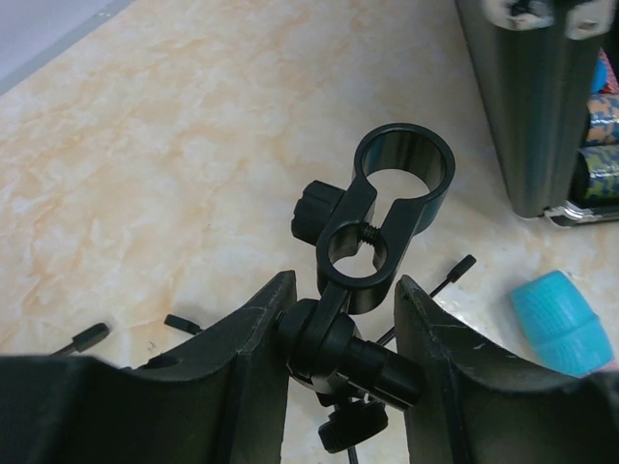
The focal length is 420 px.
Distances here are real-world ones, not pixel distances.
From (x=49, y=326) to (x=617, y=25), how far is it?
0.522 metres

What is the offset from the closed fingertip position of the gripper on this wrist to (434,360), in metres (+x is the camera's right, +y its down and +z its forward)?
(0.012, 0.005, -0.070)

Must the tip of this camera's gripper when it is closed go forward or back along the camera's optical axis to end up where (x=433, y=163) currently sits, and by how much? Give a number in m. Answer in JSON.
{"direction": "back", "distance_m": 0.025}

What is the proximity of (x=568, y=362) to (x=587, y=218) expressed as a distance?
10.1 cm

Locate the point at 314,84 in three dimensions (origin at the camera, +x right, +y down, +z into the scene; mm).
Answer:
(5, -129, 365)

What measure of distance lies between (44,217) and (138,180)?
7.6 centimetres

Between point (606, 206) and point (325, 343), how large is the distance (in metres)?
0.275

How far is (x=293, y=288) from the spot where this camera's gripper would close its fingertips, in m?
0.022

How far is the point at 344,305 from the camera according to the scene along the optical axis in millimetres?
106

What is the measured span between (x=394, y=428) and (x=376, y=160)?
206mm

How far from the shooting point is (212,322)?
0.986 feet

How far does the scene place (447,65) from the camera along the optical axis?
362 mm

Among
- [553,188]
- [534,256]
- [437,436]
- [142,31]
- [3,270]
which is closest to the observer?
[437,436]

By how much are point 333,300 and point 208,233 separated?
23.6cm

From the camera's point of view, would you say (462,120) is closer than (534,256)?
No

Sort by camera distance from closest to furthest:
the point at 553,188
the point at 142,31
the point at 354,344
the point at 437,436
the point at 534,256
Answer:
the point at 437,436
the point at 354,344
the point at 553,188
the point at 534,256
the point at 142,31

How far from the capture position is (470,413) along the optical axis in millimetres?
57

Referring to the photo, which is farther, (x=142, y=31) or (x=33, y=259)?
(x=142, y=31)

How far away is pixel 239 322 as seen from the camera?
9.9 centimetres

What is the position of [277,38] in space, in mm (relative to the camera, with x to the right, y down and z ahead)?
(-29, -178, 386)

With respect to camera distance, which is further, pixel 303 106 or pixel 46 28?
pixel 46 28

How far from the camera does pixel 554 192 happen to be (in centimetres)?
22.3

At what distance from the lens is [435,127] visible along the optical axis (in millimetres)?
341

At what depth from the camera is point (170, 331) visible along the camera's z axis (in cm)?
30.1

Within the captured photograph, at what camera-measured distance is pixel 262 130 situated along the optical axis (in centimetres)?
35.2

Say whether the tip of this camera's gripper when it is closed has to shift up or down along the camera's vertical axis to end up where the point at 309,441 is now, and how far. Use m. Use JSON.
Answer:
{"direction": "down", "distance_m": 0.116}

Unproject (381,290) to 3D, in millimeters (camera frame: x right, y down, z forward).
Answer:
(19, 16, 110)
